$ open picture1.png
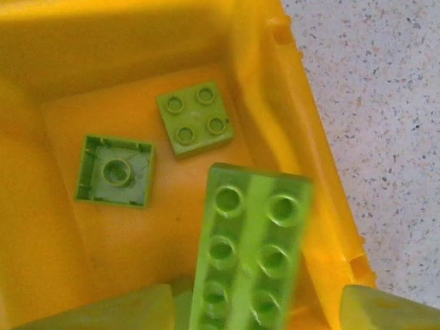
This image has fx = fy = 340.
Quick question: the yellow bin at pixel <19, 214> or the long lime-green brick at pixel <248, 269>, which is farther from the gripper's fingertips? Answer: The yellow bin.
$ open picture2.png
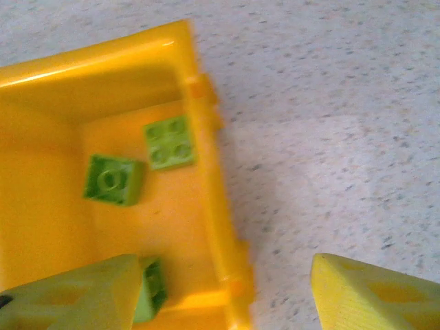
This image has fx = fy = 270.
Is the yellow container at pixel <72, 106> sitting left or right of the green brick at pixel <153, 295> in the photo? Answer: Left.
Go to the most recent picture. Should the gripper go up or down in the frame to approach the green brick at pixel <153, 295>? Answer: Down.
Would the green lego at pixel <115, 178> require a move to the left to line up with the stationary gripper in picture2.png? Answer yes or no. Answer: No.
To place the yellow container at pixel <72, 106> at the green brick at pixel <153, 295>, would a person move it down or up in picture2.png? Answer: Down.
